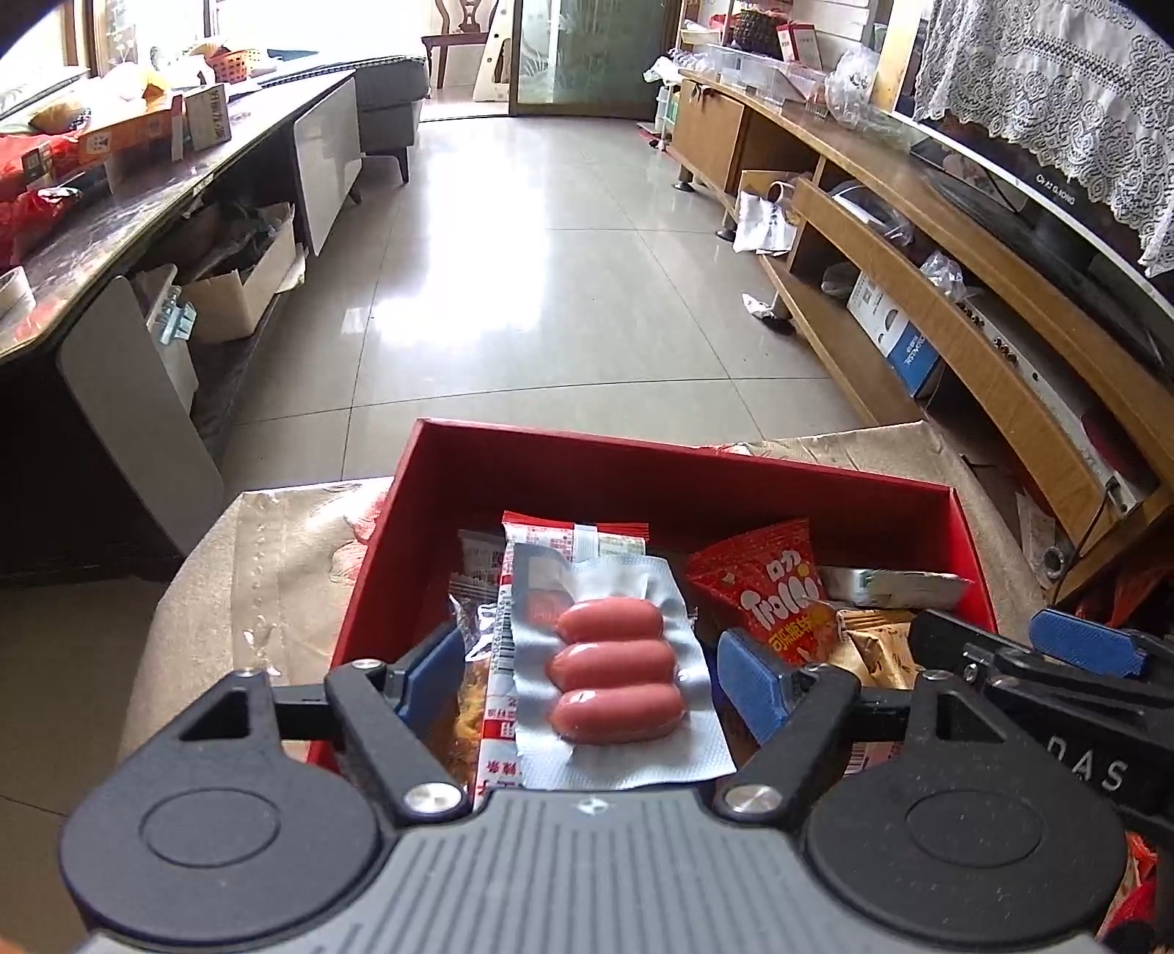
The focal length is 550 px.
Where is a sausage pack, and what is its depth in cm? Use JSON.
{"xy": [617, 676], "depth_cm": 16.8}
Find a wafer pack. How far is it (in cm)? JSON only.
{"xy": [888, 588], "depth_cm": 21.3}
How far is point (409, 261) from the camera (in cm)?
98.6
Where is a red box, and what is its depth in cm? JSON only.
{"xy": [661, 448], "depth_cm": 24.1}
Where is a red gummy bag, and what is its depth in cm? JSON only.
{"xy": [764, 588], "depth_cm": 24.8}
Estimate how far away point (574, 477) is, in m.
0.25
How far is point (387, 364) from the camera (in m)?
0.78
